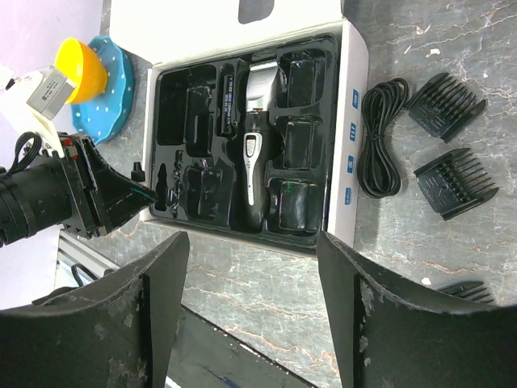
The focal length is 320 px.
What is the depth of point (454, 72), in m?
0.268
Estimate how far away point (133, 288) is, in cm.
8.4
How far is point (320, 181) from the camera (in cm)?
28.1
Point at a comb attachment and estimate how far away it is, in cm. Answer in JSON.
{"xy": [444, 105], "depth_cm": 26.4}
